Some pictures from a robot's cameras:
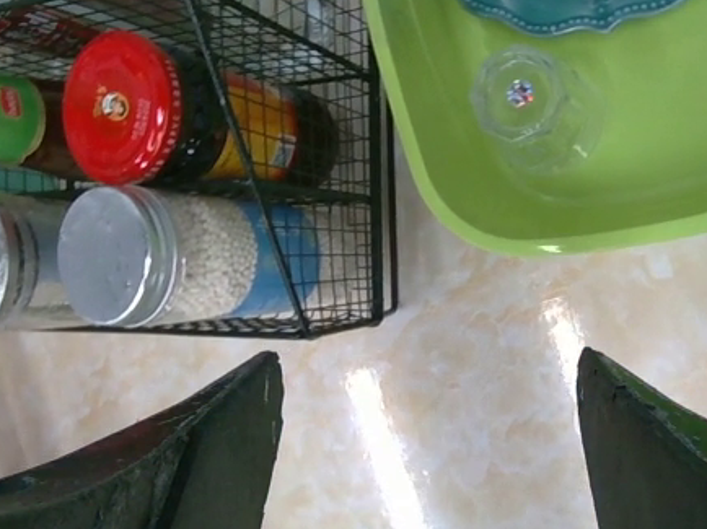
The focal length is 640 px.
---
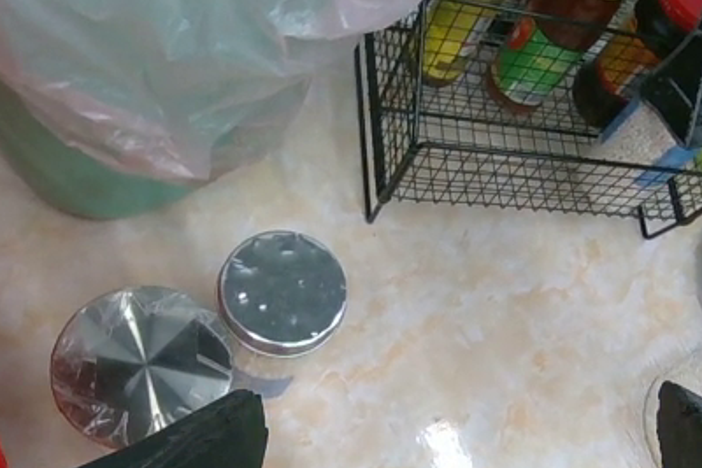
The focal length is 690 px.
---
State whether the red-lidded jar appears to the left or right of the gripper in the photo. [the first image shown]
left
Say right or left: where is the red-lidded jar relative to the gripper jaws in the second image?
right
